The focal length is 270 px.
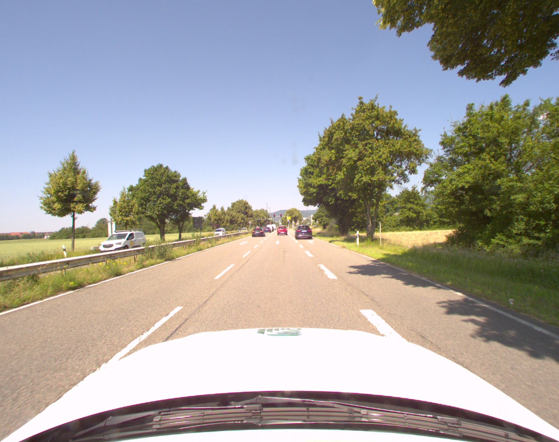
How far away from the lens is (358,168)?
59.5 feet

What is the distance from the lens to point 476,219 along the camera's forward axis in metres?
19.9

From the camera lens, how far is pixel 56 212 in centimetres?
2637

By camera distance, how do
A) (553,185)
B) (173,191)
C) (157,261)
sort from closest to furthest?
1. (157,261)
2. (553,185)
3. (173,191)

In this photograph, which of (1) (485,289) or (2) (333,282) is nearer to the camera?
(1) (485,289)

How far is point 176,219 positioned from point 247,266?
44576 millimetres

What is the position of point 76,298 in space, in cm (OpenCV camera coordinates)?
(-465, 175, 616)

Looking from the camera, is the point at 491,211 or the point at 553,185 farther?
the point at 491,211

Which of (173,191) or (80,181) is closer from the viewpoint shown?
(80,181)

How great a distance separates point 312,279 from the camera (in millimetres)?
7784

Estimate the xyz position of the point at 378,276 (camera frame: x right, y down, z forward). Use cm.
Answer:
(283, 159, 791)

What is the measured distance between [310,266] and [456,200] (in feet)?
59.8

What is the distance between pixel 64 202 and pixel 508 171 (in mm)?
36407

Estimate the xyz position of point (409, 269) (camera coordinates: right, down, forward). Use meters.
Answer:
(4.22, 1.57, 8.97)

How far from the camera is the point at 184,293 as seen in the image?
631 cm

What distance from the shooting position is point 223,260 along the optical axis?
1264 centimetres

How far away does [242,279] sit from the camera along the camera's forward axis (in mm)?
7912

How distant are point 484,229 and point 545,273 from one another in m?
13.8

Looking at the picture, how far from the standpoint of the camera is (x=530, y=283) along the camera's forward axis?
6325 millimetres

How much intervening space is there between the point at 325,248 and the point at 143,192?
36.1 metres

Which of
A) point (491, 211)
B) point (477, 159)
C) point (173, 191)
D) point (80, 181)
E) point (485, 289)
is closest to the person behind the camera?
point (485, 289)

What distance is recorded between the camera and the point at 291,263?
11139 millimetres

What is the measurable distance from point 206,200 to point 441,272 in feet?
166
